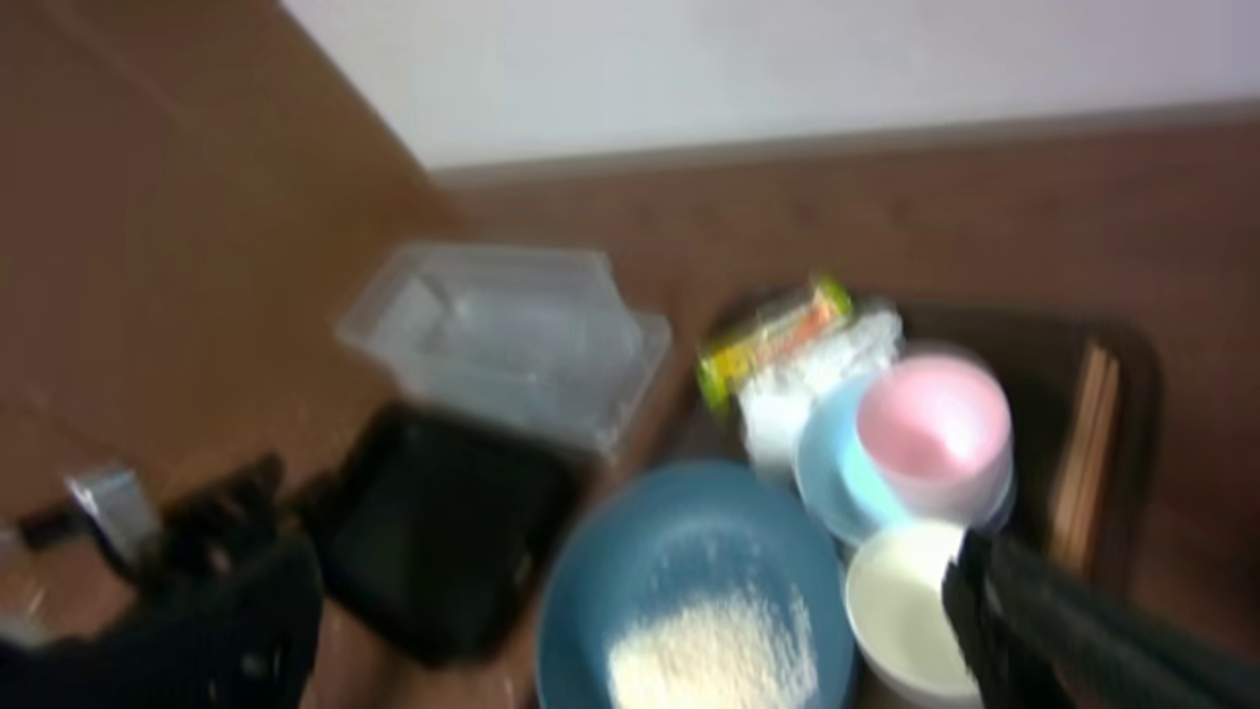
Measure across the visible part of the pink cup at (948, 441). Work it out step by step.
True span: about 8.5 cm
Edge pixels: (892, 366), (992, 499)
Apparent span = sqrt((992 - 892)^2 + (499 - 366)^2) = 166 px
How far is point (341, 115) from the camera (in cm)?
97.1
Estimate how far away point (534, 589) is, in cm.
49.6
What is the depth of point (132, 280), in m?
0.80
